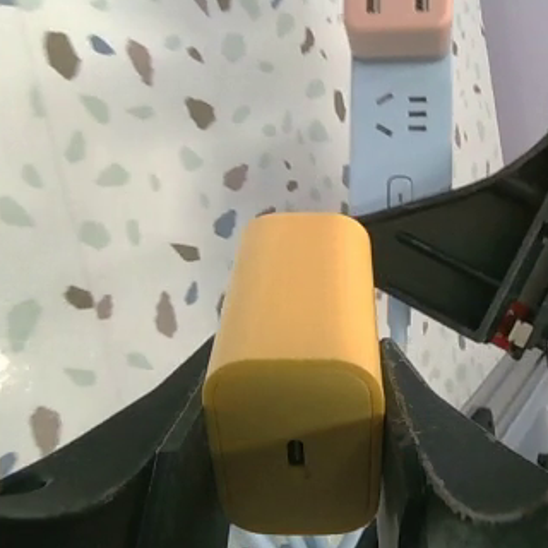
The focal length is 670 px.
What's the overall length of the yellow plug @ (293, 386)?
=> Around 6.4 cm
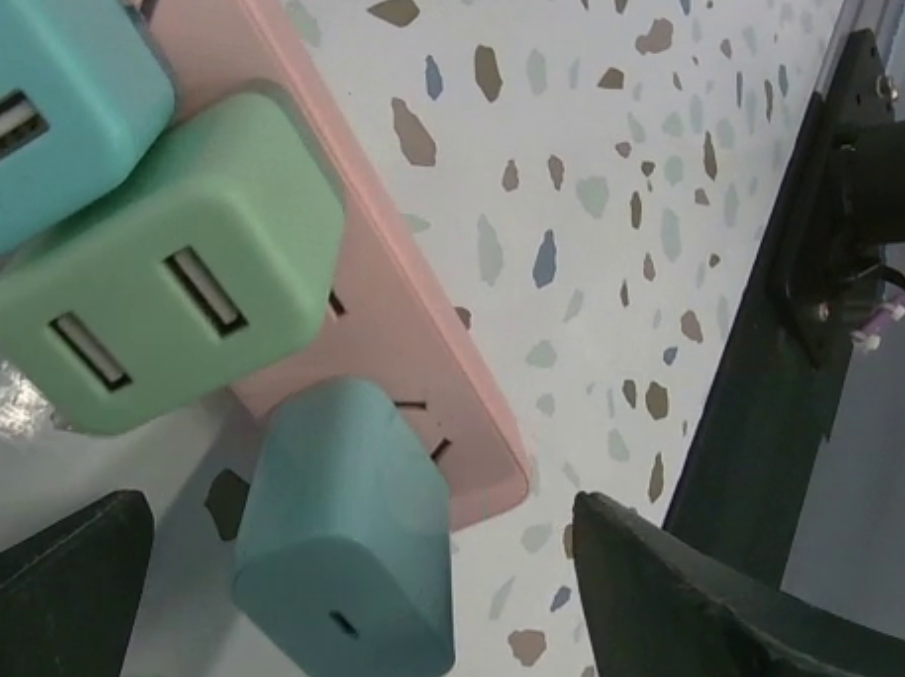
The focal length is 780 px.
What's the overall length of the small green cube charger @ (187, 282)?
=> Around 5.0 cm
